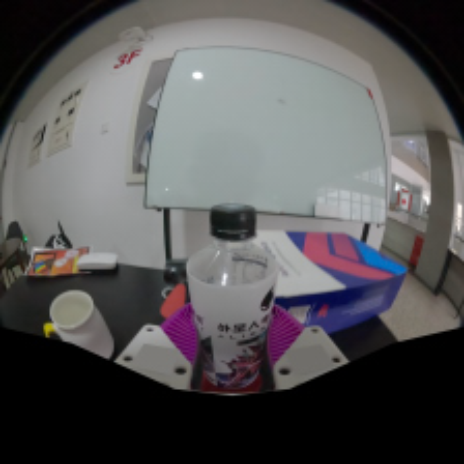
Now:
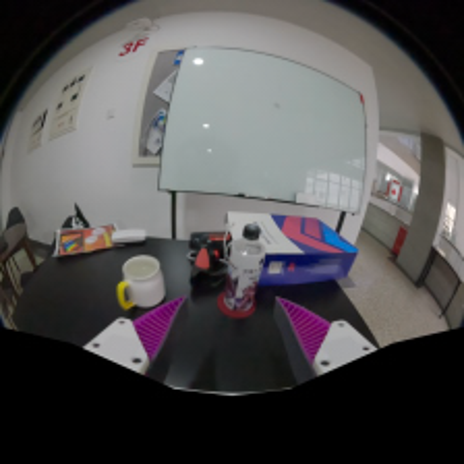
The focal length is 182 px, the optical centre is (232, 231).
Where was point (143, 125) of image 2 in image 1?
[137, 138]
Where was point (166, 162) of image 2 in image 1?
[153, 175]
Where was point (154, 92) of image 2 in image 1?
[148, 102]
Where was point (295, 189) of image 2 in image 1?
[311, 200]
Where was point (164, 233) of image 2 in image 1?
[163, 259]
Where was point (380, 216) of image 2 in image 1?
[395, 228]
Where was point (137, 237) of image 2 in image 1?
[105, 263]
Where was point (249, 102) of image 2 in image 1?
[249, 99]
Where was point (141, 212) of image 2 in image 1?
[138, 236]
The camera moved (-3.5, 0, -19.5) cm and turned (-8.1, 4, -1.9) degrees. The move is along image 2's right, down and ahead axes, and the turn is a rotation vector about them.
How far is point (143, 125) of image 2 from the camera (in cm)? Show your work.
Same point in image 1: (137, 138)
Lens distortion: too large to triangulate
Depth by eye ≈ 102.4 cm
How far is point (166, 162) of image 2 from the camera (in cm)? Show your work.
Same point in image 1: (153, 175)
Lens distortion: too large to triangulate
Depth by eye ≈ 79.3 cm
